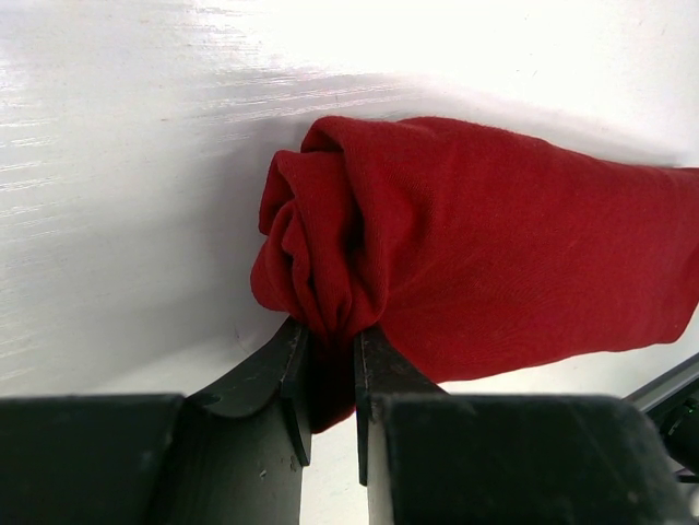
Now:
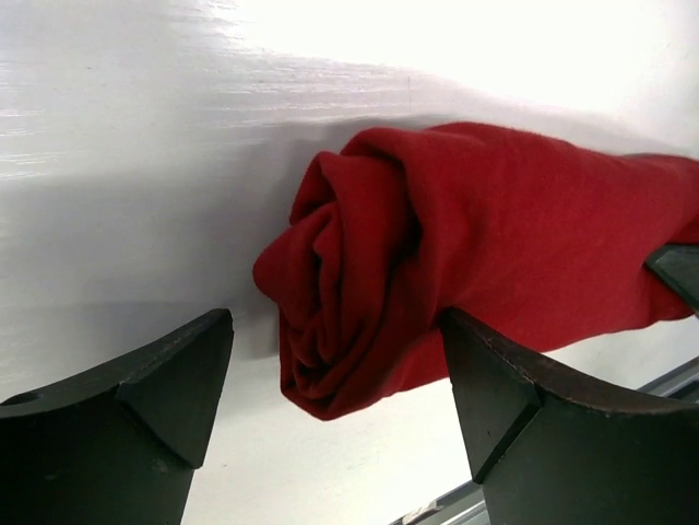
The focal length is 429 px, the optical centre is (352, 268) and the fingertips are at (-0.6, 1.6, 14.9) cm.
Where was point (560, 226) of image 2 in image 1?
[521, 224]
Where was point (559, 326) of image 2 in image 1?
[543, 333]
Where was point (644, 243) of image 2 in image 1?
[632, 248]
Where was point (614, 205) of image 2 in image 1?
[588, 205]
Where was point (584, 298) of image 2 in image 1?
[565, 306]
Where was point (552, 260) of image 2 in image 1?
[515, 259]
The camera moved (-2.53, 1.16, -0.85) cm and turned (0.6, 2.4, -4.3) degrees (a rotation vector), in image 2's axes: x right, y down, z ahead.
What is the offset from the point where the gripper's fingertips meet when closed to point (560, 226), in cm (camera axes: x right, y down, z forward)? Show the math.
Same point in image 1: (521, 224)
Lens distortion: small
Corrected for the turn = (521, 224) rotated by (-0.6, -2.4, 4.3) degrees = (503, 241)
Shift in x = 503 - 560 = -57 px
Pixels from centre = 503 - 352 = 151 px
Depth = (focal length * move right - pixels from centre * move ahead) / shift = (429 * (-2.53) - 151 * (-0.85)) / (-57) = (-1085.37 - (-128.35)) / (-57) = -957.02 / (-57) = 16.8 cm
Right of the camera = (x - centre x) * depth / focal length = (560 - 352) * 16.8 / 429 = 8.1 cm
Down from the camera = (y - centre y) * depth / focal length = (226 - 268) * 16.8 / 429 = -1.6 cm
Offset = (right, down, depth) - fingertips = (8.1, -1.6, 16.8) - (-0.6, 1.6, 14.9) = (8.7, -3.2, 1.9) cm
Would the fingertips close on that exact spot? no
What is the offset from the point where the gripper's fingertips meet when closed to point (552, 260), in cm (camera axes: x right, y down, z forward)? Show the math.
Same point in image 1: (515, 259)
Lens distortion: small
Corrected for the turn = (515, 259) rotated by (-0.6, -2.4, 4.3) degrees = (495, 275)
Shift in x = 495 - 552 = -57 px
Pixels from centre = 495 - 352 = 143 px
Depth = (focal length * move right - pixels from centre * move ahead) / shift = (429 * (-2.53) - 143 * (-0.85)) / (-57) = (-1085.37 - (-121.55)) / (-57) = -963.82 / (-57) = 16.9 cm
Right of the camera = (x - centre x) * depth / focal length = (552 - 352) * 16.9 / 429 = 7.9 cm
Down from the camera = (y - centre y) * depth / focal length = (260 - 268) * 16.9 / 429 = -0.3 cm
Offset = (right, down, depth) - fingertips = (7.9, -0.3, 16.9) - (-0.6, 1.6, 14.9) = (8.5, -1.9, 2.0) cm
Would the fingertips close on that exact spot? no
